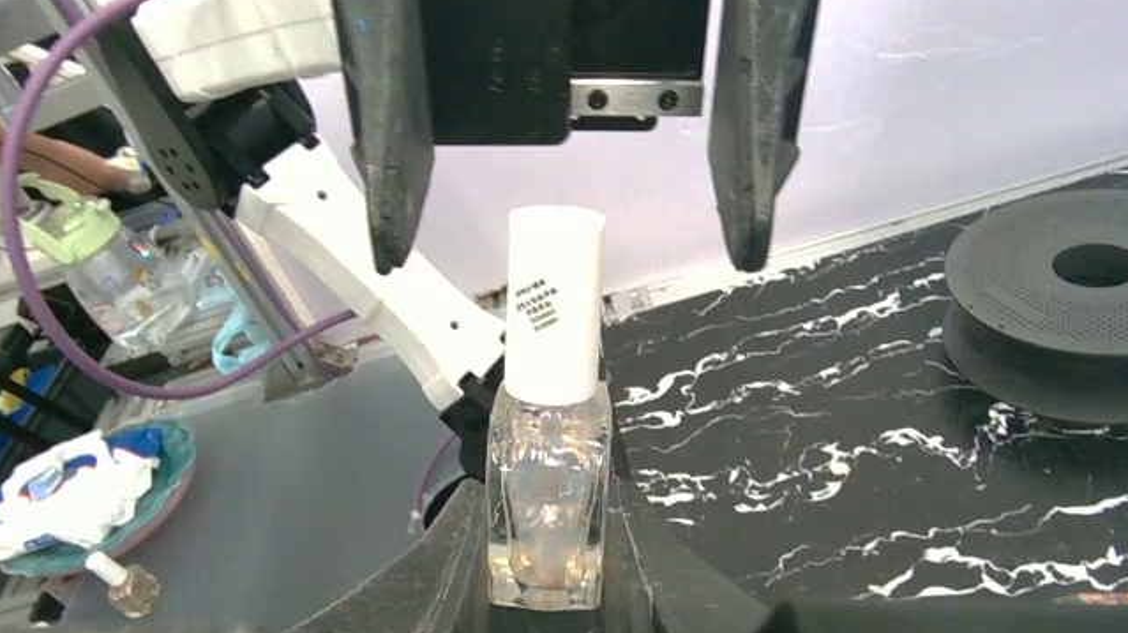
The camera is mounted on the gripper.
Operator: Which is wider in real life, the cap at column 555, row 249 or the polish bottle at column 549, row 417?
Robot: the polish bottle
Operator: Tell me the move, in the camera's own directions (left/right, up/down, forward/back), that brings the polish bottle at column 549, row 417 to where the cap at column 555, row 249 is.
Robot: right: 0.1 centimetres, up: 2.6 centimetres, back: 0.7 centimetres
